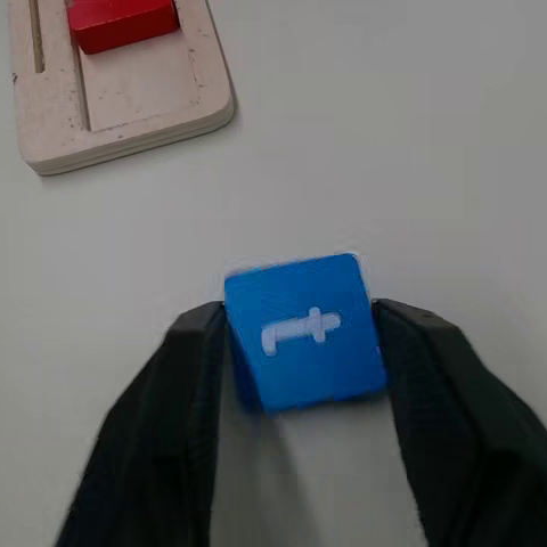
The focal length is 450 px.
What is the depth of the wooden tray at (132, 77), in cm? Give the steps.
Real span ≈ 6.7 cm
Edges: (15, 88), (226, 70)
Span in pixels = √((226 − 15)² + (88 − 70)²) = 212 px
Distance = focal length × real span / span in pixels = 450 × 6.7 / 212 = 14.2 cm
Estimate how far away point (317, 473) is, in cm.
10.1
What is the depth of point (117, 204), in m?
0.130
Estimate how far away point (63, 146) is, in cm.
13.2
